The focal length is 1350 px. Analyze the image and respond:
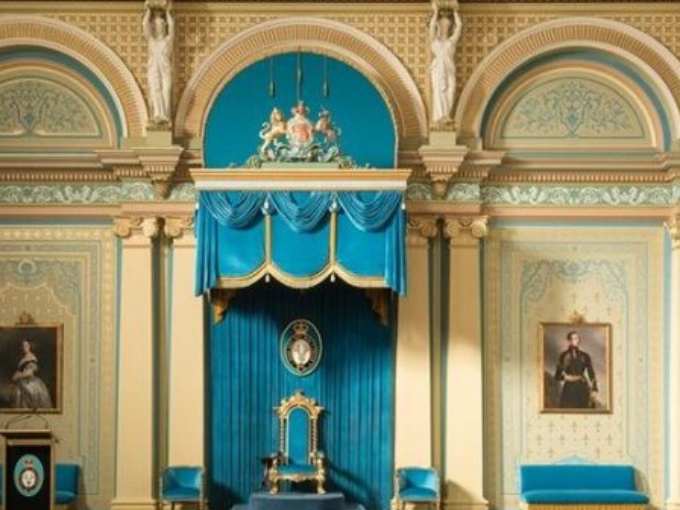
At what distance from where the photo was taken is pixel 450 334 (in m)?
17.5

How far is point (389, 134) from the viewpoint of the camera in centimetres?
1750

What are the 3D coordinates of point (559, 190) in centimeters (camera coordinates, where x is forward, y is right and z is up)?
(1788, 289, 85)

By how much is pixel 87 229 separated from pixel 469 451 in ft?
18.7

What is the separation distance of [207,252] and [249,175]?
1068 mm

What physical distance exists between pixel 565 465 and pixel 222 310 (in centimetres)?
482

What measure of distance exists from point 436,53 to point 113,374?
5903 millimetres

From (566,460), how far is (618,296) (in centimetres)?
224

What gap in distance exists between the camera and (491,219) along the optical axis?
17825mm

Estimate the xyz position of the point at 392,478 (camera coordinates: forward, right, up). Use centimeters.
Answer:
(1741, 66, -285)

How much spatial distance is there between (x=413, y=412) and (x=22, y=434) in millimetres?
5096

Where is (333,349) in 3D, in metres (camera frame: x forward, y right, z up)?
(17.58, -0.09, -1.23)

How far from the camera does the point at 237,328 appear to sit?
17543 mm

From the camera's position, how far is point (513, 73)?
59.1 feet

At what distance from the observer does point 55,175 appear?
57.5ft

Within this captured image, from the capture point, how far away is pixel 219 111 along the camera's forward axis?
692 inches

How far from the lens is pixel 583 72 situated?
59.5ft

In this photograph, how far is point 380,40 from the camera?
58.6 feet
